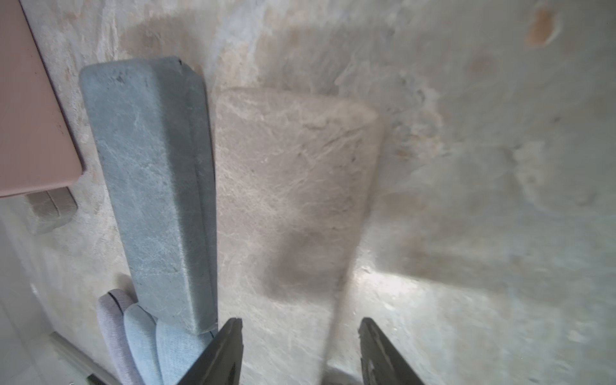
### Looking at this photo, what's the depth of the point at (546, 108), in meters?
0.071 m

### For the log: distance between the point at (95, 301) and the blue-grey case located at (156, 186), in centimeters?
36.5 cm

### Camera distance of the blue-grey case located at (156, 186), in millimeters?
128 mm

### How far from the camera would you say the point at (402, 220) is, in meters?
0.101 m

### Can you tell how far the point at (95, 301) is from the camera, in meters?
0.347 m

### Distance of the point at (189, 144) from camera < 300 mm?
yep

